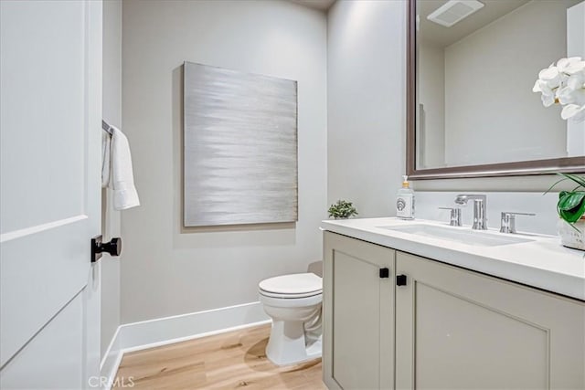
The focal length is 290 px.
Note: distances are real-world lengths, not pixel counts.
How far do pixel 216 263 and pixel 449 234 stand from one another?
61.8 inches

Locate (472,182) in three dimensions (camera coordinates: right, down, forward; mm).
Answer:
(824, -59, 1312)

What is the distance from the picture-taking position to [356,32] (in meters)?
2.10

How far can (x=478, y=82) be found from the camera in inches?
51.8

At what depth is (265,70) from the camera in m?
2.29

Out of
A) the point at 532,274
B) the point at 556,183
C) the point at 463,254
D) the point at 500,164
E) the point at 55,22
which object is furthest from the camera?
the point at 500,164

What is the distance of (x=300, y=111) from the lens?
2.41m

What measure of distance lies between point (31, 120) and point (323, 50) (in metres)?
2.46

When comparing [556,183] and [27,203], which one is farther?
[556,183]

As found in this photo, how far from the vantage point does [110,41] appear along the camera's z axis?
1.55 m

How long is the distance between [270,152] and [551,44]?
167 centimetres

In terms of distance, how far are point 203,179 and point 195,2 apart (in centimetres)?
127

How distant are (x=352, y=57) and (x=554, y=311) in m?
2.01

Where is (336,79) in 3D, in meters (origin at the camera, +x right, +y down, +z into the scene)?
(0.37, -0.95, 2.36)

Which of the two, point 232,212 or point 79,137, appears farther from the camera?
point 232,212

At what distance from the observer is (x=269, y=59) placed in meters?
2.30

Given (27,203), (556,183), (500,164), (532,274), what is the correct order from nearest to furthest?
(27,203) → (532,274) → (556,183) → (500,164)

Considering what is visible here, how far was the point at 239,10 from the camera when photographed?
7.17 ft

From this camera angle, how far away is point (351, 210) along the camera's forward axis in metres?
2.00

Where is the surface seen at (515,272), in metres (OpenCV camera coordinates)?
(0.51, 0.18, 0.65)

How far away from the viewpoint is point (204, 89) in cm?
205

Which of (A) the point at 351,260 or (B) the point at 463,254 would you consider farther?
(A) the point at 351,260

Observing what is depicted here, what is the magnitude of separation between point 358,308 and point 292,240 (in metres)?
1.23
